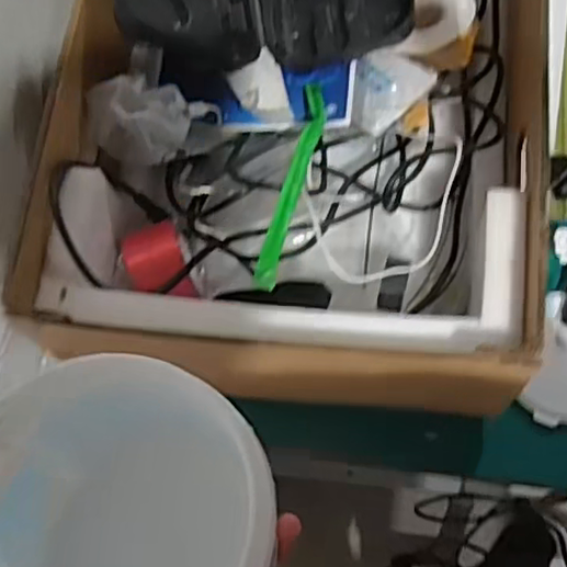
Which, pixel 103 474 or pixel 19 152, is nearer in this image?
pixel 103 474

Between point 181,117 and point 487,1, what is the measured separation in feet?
1.09

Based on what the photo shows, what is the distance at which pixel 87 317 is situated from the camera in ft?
1.75

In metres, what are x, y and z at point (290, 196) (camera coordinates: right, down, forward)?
(0.006, -0.067, 0.567)

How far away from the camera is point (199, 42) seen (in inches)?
25.49

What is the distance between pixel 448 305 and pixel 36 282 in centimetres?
33.4

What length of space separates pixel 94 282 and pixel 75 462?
0.23 meters

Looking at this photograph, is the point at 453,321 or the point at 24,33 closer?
the point at 453,321

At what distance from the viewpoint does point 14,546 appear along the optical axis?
31.9 cm

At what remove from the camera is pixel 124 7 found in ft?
1.96

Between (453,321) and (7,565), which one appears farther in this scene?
(453,321)

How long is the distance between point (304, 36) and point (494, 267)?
1.013 ft

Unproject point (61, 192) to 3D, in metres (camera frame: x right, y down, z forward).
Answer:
(-0.167, -0.069, 0.566)

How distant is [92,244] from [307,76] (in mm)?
259

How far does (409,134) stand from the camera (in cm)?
68.5

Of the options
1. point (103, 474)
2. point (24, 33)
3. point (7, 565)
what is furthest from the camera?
point (24, 33)

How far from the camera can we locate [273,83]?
0.67 m

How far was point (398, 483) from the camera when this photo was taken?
1291 millimetres

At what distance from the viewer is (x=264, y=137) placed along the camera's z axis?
70.8 cm

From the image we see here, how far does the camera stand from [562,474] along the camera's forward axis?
64.0cm

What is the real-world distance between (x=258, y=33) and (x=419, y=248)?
24.8cm

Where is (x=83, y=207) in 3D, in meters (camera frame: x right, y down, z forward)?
(-0.154, -0.058, 0.577)

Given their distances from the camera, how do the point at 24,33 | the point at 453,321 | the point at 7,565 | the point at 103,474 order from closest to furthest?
1. the point at 7,565
2. the point at 103,474
3. the point at 453,321
4. the point at 24,33
